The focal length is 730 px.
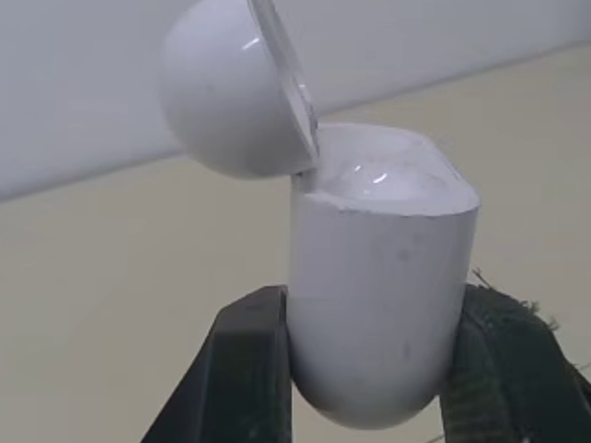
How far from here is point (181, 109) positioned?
7.5cm

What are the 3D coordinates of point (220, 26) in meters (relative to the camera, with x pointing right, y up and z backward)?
(-0.007, 0.019, -0.072)

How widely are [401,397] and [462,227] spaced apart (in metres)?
0.021

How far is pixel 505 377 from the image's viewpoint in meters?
0.069

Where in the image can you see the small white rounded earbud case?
[379, 292]

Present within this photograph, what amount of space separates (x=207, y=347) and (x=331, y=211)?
0.063 feet

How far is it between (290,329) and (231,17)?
0.116ft

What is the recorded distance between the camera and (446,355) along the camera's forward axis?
0.270 ft

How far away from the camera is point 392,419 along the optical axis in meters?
0.084

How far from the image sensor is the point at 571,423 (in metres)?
0.065

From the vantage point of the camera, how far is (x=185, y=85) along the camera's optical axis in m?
0.073

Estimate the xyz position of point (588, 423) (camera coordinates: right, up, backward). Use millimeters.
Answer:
(27, -18, -65)

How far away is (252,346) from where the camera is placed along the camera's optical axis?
75mm

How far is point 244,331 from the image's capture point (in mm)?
78
